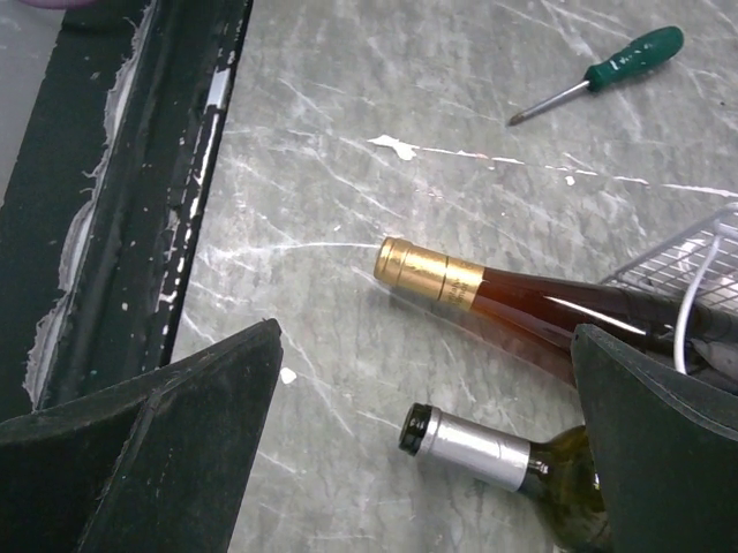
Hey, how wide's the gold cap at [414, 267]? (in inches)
My estimate is 1.1 in.
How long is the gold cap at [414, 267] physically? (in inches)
Best guess, 2.4 in.
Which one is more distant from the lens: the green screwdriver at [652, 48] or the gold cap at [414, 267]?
The green screwdriver is further away.
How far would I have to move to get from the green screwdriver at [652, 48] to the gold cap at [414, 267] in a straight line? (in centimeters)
My estimate is 26.6 cm.
